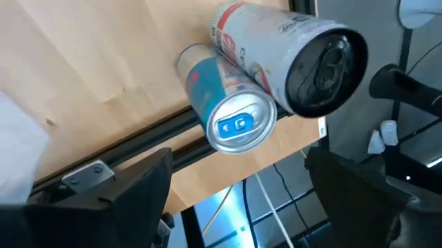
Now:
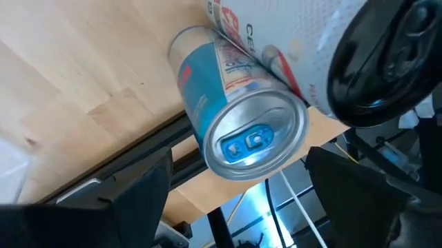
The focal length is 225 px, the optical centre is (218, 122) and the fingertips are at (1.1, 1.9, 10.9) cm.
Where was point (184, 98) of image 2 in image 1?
[190, 96]
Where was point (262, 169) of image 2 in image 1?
[244, 147]
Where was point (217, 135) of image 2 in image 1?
[216, 117]
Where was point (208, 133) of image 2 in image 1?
[211, 116]
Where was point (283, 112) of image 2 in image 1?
[260, 107]
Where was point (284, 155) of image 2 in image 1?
[259, 139]
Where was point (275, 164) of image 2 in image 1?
[250, 144]
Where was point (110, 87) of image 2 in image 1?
[125, 83]
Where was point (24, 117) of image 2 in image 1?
[49, 100]
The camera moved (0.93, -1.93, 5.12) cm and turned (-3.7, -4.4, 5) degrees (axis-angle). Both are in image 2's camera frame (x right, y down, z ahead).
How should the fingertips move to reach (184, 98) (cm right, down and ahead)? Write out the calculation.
Match in image 1: (190, 96)
Lens distortion: small
With the camera's turn undone = (190, 96) rotated by (3.7, 4.4, -5) degrees = (204, 83)
Disparity in x = 204 - 184 = 20 px
Pixels from centre = 204 - 218 = -14 px
Depth = (focal length * move right - pixels from centre * move ahead) / disparity = (225 * 0.93 - (-14) * 5.12) / 20 = (209.25 - (-71.68)) / 20 = 280.93 / 20 = 14.0 cm
Right of the camera = (x - centre x) * depth / focal length = (184 - 218) * 14.0 / 225 = -2.1 cm
Down from the camera = (y - centre y) * depth / focal length = (98 - 122) * 14.0 / 225 = -1.5 cm
From the fingertips = (right, down, depth) - fingertips = (-2.1, -1.5, 14.0) - (1.1, 1.9, 10.9) = (-3.2, -3.4, 3.1) cm
Would closing now pinch that exact spot? no
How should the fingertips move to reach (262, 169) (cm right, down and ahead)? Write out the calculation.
Match in image 1: (244, 147)
Lens distortion: small
With the camera's turn undone = (244, 147) rotated by (3.7, 4.4, -5) degrees = (263, 129)
Disparity in y = 129 - 169 = -40 px
Pixels from centre = 129 - 122 = 7 px
Depth = (focal length * move down - pixels from centre * move ahead) / disparity = (225 * (-1.93) - 7 * 5.12) / (-40) = (-434.25 - 35.84) / (-40) = -470.09 / (-40) = 11.8 cm
Right of the camera = (x - centre x) * depth / focal length = (262 - 218) * 11.8 / 225 = 2.3 cm
Down from the camera = (y - centre y) * depth / focal length = (169 - 122) * 11.8 / 225 = 2.5 cm
From the fingertips = (right, down, depth) - fingertips = (2.3, 2.5, 11.8) - (1.1, 1.9, 10.9) = (1.2, 0.6, 0.9) cm
Would closing now pinch that exact spot? maybe
